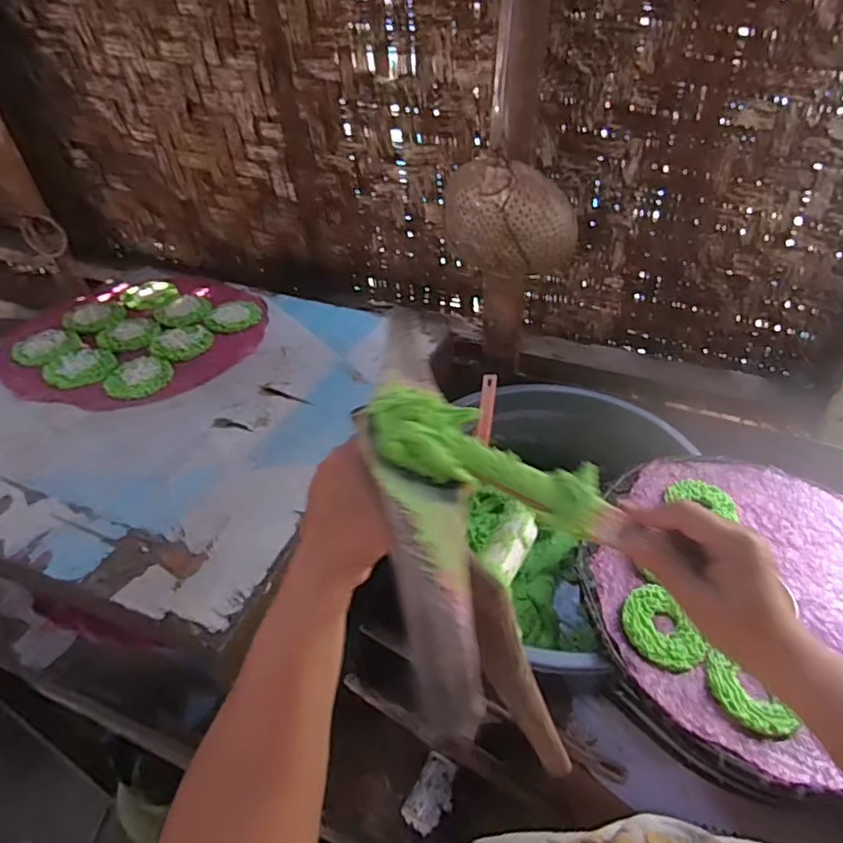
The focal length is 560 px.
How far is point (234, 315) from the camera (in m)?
0.849
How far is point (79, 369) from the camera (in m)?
0.744
